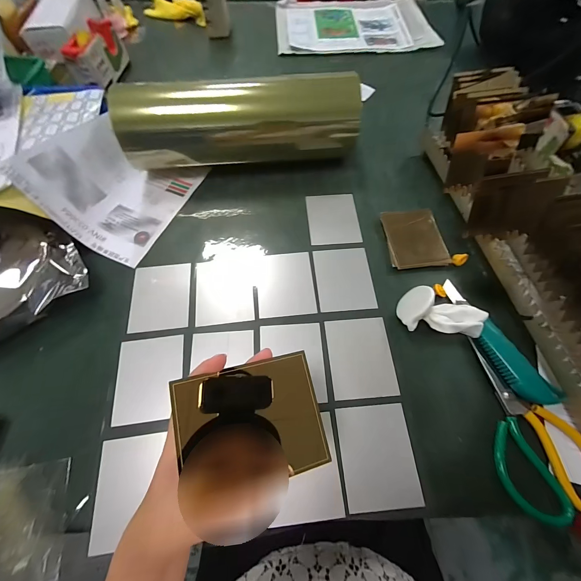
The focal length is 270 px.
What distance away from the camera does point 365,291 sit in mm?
389

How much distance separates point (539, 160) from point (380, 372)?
0.43m

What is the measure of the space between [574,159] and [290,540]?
69.2cm

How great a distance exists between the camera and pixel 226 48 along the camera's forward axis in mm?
666

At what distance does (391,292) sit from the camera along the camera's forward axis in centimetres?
38.3

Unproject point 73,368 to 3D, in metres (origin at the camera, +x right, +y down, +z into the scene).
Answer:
(-0.264, 0.095, 0.332)

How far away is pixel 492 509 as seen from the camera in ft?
0.93

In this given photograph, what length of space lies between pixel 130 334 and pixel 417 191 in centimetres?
49.5

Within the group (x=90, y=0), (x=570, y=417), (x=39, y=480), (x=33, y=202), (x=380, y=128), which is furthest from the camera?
(x=90, y=0)

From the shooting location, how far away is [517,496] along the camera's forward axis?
0.930ft

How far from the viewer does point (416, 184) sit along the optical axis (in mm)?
470

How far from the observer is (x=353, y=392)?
1.095ft

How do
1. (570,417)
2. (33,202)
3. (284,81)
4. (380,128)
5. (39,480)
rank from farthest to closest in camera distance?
(380,128)
(284,81)
(33,202)
(570,417)
(39,480)

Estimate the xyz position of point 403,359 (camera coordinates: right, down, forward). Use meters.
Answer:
(0.143, 0.088, 0.346)

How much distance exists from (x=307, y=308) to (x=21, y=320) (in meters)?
0.38

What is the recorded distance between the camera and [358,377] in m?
0.34

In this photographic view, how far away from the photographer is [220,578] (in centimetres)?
37.3

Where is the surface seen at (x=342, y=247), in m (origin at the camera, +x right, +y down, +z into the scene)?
(0.080, -0.067, 0.420)

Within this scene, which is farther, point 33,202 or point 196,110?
point 196,110

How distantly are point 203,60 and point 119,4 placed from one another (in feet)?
0.79

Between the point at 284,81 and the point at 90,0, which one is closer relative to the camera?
the point at 284,81

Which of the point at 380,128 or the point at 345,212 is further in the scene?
the point at 380,128

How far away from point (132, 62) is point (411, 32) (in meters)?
0.67
